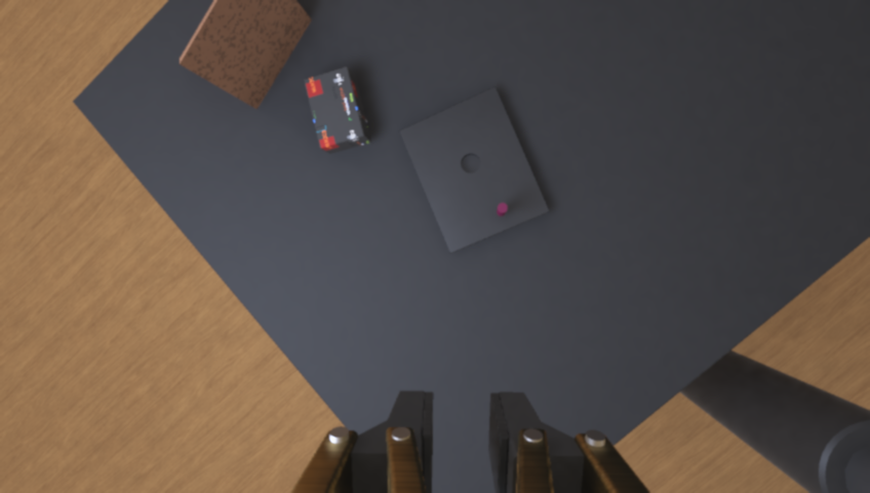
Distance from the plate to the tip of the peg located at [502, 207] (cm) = 4.4
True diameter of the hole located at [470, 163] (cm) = 1.8
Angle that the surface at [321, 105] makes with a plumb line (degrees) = 90
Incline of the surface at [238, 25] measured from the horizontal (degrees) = 90
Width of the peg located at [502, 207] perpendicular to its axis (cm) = 0.8
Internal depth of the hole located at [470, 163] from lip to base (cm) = 0.5
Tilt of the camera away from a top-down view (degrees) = 7
